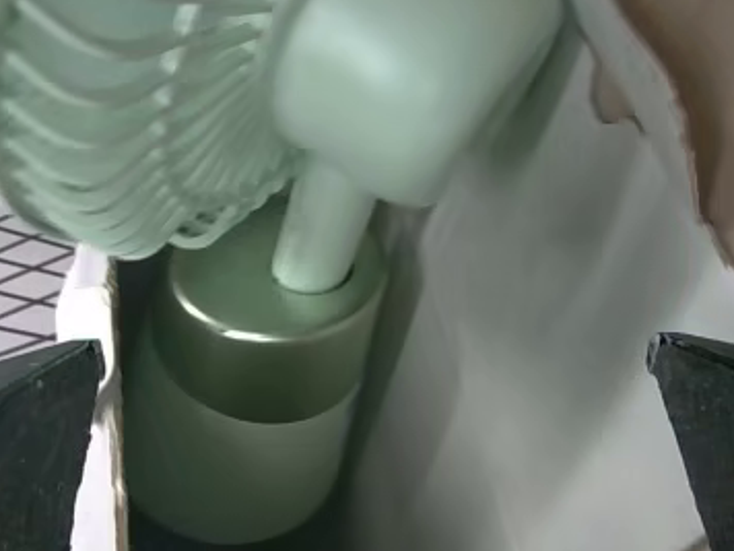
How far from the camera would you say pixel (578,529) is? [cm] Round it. Approximately 14 cm
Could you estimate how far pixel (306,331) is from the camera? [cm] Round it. Approximately 18 cm
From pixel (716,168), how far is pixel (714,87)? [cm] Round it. Approximately 1 cm
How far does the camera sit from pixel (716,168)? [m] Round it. Approximately 0.11 m
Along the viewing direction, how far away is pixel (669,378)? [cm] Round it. Approximately 10 cm
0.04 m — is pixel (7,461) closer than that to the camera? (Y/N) N
